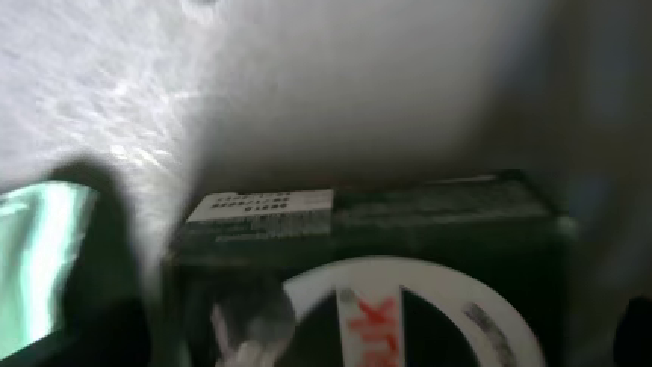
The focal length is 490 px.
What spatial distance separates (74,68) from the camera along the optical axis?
0.285 feet

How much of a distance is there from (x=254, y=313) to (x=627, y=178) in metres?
0.072

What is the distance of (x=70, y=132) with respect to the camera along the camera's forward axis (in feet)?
0.299

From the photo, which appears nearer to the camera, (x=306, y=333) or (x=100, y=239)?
(x=306, y=333)

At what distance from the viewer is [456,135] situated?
0.088m

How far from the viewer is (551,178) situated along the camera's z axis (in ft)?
0.296

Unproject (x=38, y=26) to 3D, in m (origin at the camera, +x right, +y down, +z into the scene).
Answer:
(-0.047, -0.026, 0.085)

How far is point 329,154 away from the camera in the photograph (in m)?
0.091

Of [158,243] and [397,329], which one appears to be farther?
[158,243]

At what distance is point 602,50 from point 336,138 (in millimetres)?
50

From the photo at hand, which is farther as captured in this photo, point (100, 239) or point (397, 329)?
point (100, 239)

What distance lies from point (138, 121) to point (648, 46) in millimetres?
91

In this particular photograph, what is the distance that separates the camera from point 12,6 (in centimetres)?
8.4

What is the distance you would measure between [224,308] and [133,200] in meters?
0.033

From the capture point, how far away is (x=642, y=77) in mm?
82

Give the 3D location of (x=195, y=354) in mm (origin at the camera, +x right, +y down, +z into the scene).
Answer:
(-19, 26, 78)

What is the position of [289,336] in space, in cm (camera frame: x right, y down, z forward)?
(-0.5, 2.3, 7.6)

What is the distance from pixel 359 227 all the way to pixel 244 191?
1.14 inches

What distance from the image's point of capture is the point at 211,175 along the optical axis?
9.3 centimetres

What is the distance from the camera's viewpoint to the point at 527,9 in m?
0.079
